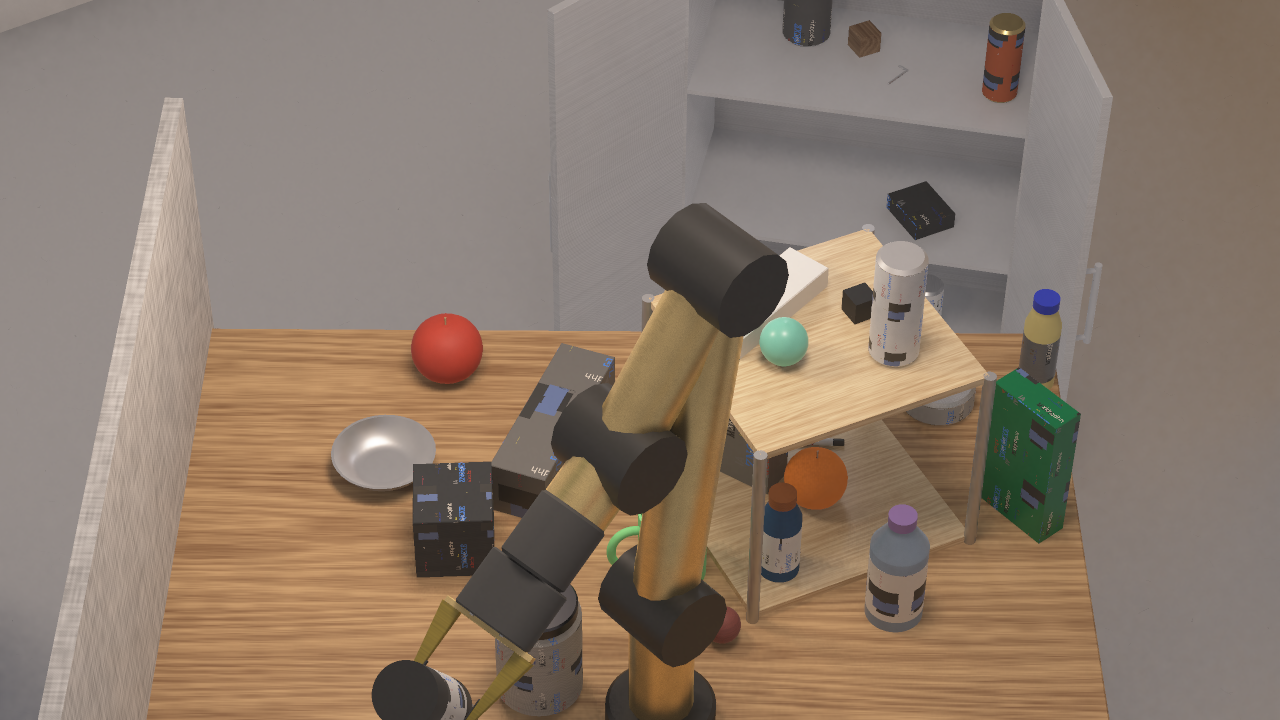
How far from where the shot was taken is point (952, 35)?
432.4cm

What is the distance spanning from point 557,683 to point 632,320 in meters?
1.654

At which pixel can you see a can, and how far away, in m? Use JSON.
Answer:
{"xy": [898, 303], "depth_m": 2.834}

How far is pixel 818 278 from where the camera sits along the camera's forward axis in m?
2.963

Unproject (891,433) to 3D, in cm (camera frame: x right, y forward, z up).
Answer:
(28.5, 316.9, -8.3)

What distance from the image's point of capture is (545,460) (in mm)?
3049

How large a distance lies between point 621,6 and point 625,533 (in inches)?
49.32

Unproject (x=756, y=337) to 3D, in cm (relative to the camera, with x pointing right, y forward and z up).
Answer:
(12.1, 291.2, 2.3)

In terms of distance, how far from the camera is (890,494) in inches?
122.02

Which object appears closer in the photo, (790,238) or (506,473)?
(506,473)

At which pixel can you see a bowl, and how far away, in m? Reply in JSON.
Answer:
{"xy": [382, 452], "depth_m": 3.150}

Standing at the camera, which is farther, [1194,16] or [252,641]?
[1194,16]

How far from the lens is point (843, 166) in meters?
4.517

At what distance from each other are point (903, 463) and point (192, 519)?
0.791 m

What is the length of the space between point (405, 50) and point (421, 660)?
2.764 meters

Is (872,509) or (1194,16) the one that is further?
(1194,16)

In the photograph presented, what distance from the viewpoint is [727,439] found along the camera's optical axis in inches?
121.31

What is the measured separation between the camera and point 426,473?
9.879 feet

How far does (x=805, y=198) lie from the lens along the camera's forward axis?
4.458 meters
